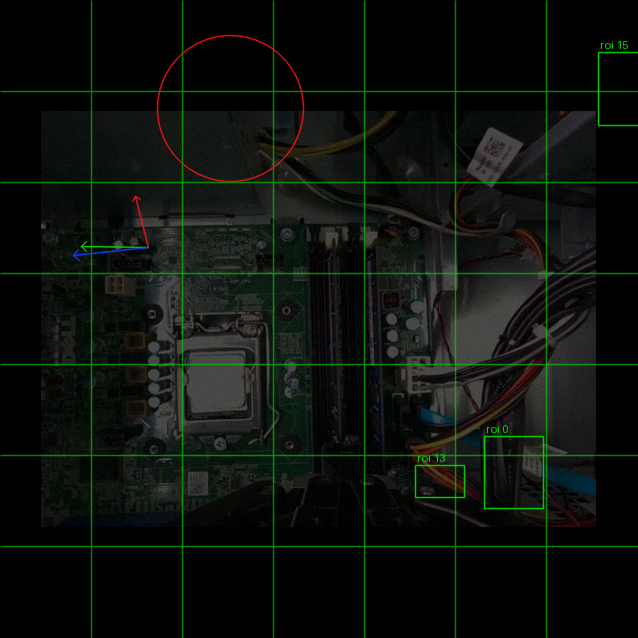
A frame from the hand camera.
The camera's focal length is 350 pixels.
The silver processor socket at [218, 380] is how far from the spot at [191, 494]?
Roughly 0.067 meters
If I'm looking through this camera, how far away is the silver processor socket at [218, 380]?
Roughly 0.188 meters
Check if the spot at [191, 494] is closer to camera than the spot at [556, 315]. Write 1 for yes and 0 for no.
0
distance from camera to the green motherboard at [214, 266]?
Roughly 0.196 meters
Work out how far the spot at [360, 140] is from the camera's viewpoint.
Roughly 0.164 meters
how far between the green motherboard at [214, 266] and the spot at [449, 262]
Roughly 0.138 meters
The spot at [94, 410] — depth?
Roughly 0.191 meters
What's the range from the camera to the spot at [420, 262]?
Roughly 0.201 meters
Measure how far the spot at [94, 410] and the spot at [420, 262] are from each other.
Roughly 0.204 meters
